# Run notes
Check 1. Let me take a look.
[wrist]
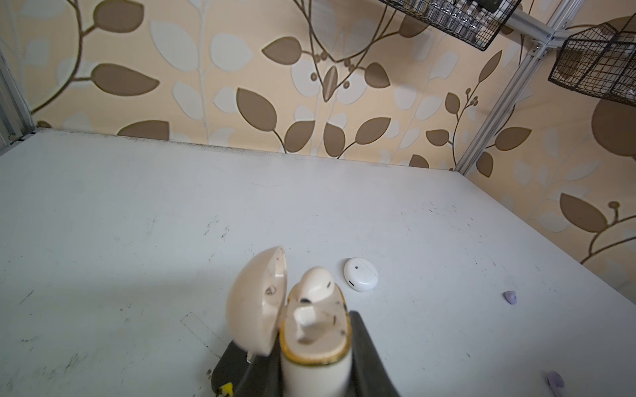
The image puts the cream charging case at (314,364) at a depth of 60 mm.
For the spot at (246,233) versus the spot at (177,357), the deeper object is the spot at (246,233).
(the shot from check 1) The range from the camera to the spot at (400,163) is 763 mm.
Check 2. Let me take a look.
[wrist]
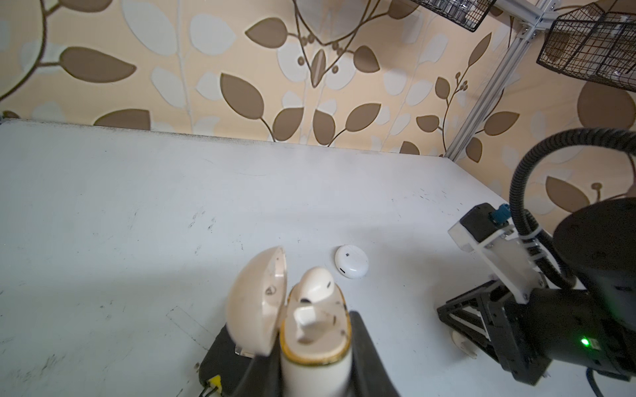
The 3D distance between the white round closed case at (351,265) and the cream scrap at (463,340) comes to 158 mm.
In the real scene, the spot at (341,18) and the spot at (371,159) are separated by 323 mm, point to point.
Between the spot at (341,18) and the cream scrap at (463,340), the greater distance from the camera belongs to the spot at (341,18).
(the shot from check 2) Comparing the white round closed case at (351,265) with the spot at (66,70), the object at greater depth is the spot at (66,70).
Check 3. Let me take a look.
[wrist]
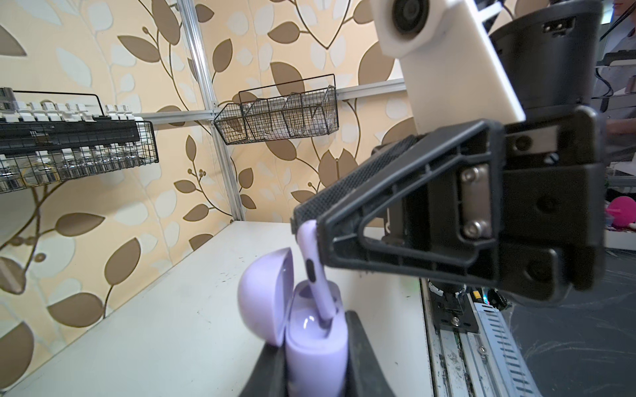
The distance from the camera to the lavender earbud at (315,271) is 74 mm.
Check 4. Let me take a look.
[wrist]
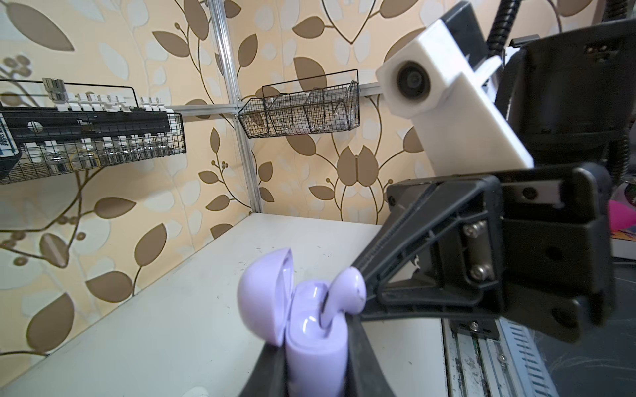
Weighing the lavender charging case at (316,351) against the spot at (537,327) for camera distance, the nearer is the lavender charging case at (316,351).
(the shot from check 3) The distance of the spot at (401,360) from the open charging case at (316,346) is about 384 mm.
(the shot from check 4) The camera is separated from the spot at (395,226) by 112 mm.
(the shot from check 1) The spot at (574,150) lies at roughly 589 mm from the camera.
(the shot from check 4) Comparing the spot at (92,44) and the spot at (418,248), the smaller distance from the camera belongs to the spot at (418,248).
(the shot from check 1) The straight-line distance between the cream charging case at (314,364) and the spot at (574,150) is 880 mm.
